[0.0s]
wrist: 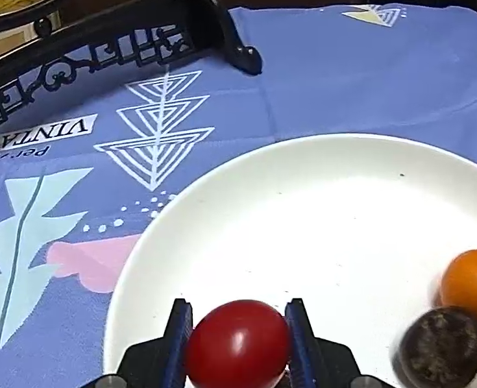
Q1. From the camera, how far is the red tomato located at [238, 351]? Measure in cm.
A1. Depth: 9.5 centimeters.

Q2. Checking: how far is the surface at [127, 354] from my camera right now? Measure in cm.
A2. Approximately 9.1 centimeters.

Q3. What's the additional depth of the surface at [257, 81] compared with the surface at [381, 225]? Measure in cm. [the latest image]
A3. It's 16.6 centimeters farther away.

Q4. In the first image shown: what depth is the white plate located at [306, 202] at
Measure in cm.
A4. Depth: 24.6 centimeters.

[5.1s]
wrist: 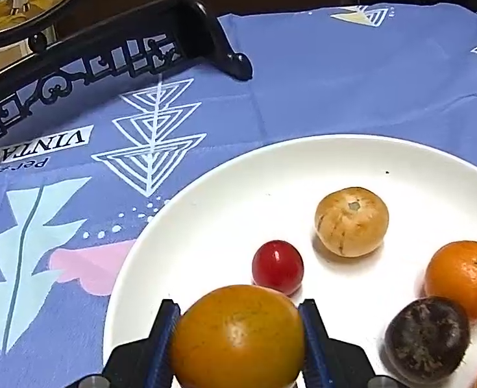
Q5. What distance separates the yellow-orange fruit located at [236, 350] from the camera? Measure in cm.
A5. I'd estimate 8.9 centimeters.

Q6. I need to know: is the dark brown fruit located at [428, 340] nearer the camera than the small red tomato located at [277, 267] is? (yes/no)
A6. Yes.

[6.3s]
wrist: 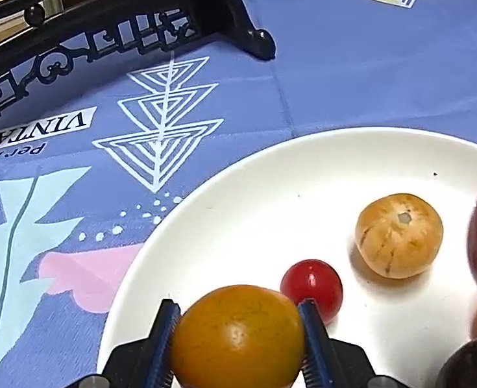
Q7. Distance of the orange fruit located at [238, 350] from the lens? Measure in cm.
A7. About 8.9 centimeters.

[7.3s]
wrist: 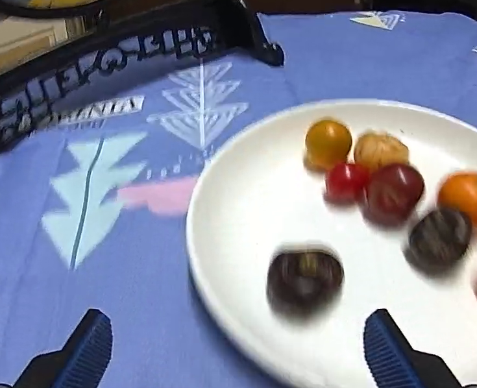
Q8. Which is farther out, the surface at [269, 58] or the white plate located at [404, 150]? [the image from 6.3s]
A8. The farther one is the surface at [269, 58].

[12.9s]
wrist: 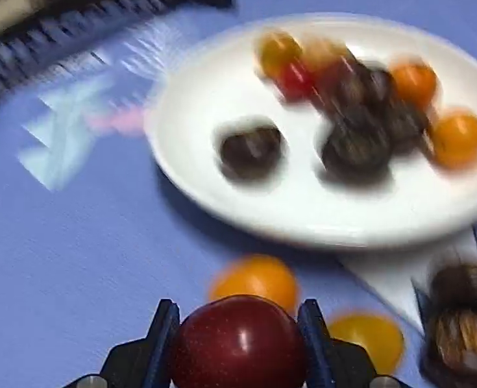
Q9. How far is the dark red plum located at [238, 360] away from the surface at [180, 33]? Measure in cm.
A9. About 44.3 centimeters.

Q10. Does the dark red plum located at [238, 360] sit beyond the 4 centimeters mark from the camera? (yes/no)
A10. Yes.

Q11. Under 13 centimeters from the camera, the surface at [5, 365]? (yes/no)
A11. No.

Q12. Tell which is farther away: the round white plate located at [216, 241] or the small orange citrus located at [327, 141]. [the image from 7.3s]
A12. It would be the small orange citrus.

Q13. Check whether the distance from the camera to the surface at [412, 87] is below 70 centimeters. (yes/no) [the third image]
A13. Yes.

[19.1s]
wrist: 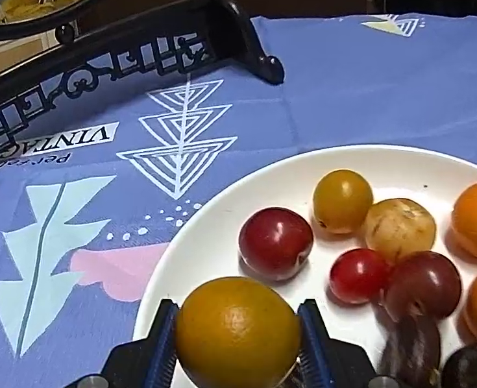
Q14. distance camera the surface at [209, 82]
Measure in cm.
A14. Maybe 43.5 centimeters.

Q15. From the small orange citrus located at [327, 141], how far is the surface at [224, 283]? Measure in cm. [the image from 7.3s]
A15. That's roughly 13.4 centimeters.

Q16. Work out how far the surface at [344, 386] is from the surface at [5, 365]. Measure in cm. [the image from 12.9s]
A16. ~18.9 centimeters

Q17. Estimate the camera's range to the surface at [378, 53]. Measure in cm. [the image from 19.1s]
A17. Around 44.5 centimeters.

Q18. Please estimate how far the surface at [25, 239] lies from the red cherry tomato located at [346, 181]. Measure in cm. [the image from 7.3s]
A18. I'd say 25.2 centimeters.

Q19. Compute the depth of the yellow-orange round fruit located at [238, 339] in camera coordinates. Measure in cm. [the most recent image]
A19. It's about 9.2 centimeters away.

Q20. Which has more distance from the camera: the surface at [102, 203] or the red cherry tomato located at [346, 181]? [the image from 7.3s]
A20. The surface at [102, 203] is deeper.

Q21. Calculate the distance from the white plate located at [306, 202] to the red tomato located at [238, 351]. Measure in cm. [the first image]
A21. ~16.0 centimeters

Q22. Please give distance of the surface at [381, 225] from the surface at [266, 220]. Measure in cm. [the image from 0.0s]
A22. Looks like 7.0 centimeters.

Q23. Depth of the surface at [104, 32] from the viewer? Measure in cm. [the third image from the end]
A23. Its depth is about 40.9 centimeters.

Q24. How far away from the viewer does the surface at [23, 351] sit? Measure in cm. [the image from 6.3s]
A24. It's 18.4 centimeters away.

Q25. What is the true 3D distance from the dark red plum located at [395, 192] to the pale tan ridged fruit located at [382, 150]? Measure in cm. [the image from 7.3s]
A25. 4.2 centimeters

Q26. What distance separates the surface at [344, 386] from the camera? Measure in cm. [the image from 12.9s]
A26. About 7.6 centimeters from the camera.

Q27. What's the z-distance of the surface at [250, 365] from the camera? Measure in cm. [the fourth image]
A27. It's 19.7 centimeters away.

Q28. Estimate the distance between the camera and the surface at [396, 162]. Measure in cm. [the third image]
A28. I'd say 21.7 centimeters.

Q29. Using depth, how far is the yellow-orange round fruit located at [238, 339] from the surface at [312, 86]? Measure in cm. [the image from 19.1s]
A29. 34.9 centimeters or so.

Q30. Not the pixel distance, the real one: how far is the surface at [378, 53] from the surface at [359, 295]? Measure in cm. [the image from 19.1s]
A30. About 35.7 centimeters, straight-line.

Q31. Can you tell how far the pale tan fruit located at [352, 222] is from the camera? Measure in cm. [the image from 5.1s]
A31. Roughly 20.5 centimeters.

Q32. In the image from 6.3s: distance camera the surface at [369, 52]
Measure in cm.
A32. I'd say 35.9 centimeters.

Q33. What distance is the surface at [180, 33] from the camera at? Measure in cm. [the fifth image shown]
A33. Around 45.7 centimeters.

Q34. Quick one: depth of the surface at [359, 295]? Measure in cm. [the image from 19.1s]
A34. 18.9 centimeters or so.

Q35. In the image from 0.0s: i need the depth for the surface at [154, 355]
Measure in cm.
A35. The camera is 9.0 centimeters from the surface at [154, 355].

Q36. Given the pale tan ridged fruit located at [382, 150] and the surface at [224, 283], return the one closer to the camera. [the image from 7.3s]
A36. The surface at [224, 283], I think.

